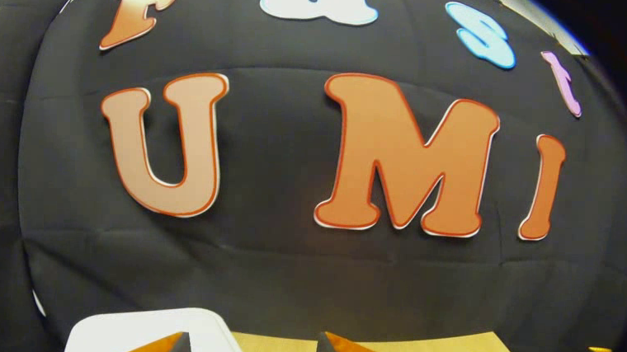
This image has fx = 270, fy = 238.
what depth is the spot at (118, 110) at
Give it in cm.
39.4 cm

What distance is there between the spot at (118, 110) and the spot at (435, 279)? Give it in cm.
72.6 cm

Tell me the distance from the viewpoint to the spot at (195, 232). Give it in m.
0.436 m

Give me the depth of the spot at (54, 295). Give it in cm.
38.3 cm

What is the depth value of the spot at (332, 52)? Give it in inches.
16.2 in

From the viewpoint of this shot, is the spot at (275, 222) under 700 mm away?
Yes

